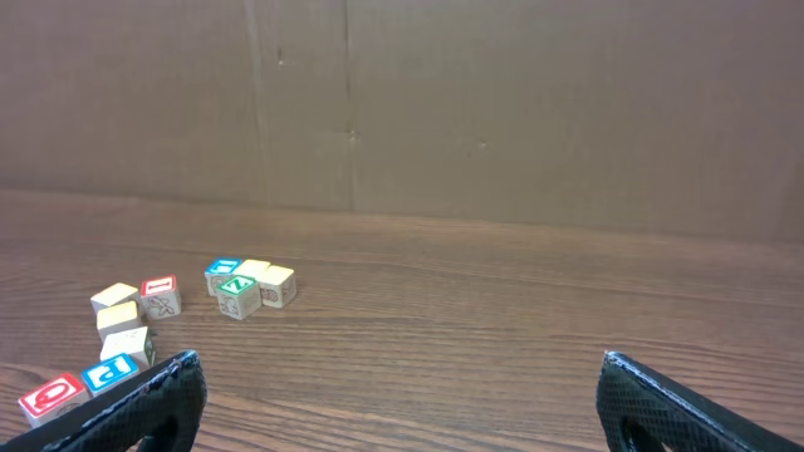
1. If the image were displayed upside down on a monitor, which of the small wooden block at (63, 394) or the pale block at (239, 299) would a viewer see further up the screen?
The small wooden block
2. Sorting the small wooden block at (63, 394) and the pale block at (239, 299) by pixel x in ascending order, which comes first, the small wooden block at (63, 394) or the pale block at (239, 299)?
The small wooden block
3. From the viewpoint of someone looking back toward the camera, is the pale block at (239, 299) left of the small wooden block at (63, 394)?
Yes
